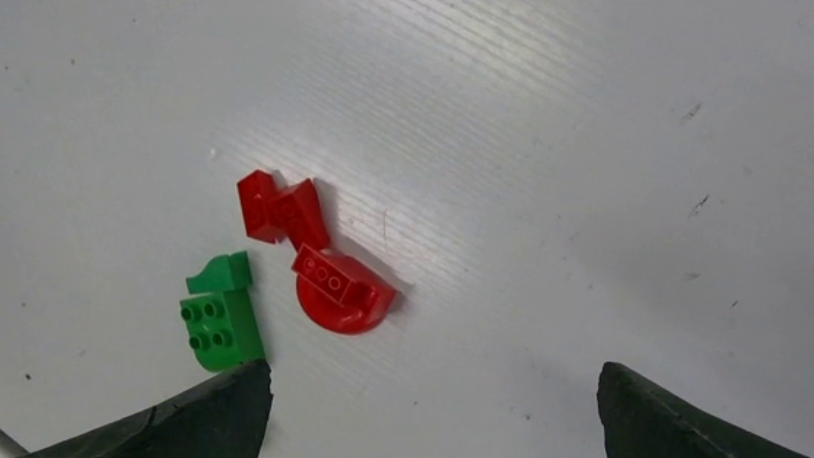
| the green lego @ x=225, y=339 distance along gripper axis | 10 cm. |
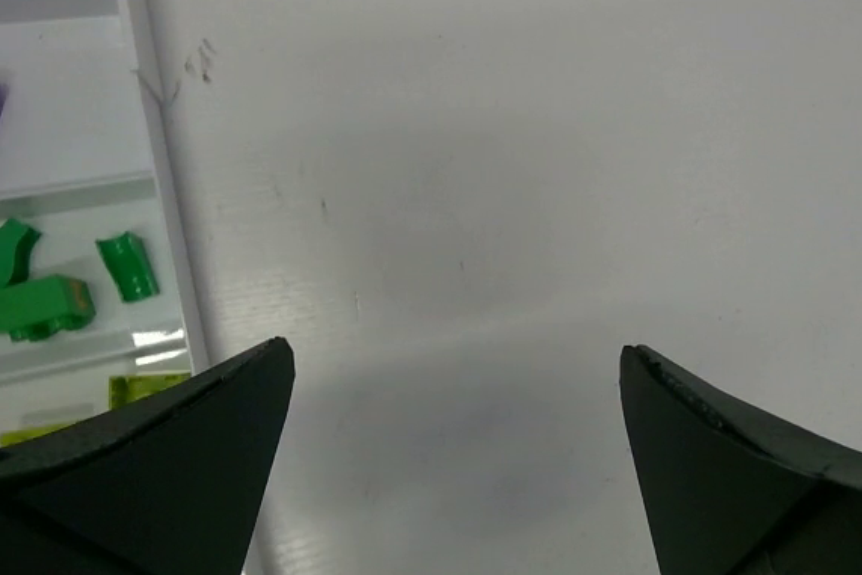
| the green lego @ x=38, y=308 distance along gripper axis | 7 cm. |
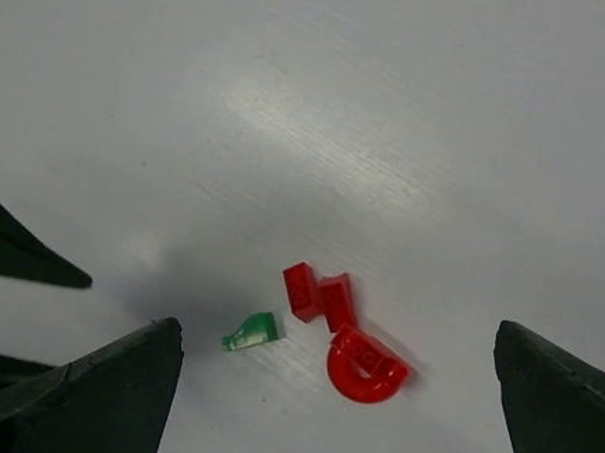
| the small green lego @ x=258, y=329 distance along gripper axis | 11 cm. |
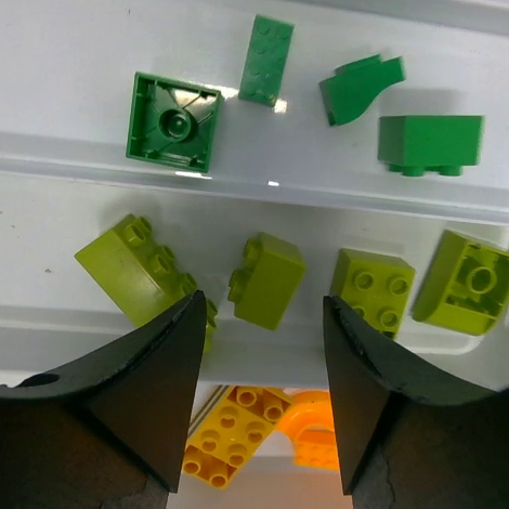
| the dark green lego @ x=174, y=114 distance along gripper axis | 6 cm. |
